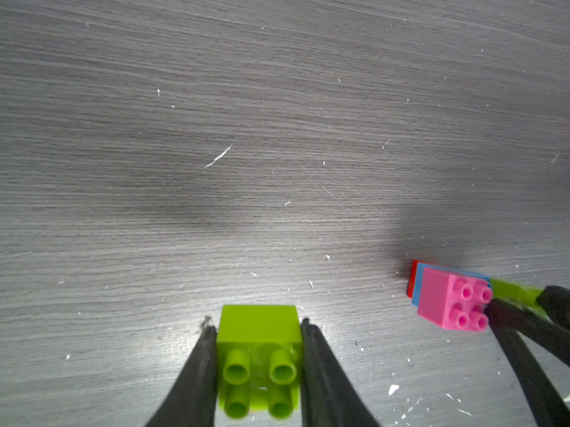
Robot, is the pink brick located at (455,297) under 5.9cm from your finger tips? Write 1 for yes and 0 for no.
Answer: 0
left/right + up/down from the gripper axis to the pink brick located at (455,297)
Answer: right: 12.3cm, down: 2.6cm
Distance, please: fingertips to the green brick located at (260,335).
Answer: around 1.7cm
